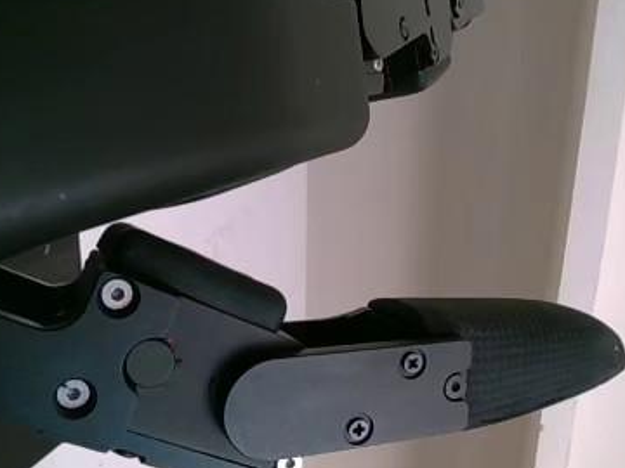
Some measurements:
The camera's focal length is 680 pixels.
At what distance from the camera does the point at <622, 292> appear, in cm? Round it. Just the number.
55
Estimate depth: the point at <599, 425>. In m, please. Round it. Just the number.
0.58
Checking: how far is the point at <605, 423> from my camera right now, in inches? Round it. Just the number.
23
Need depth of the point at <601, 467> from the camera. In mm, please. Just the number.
593
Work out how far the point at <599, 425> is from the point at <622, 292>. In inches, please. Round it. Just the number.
5
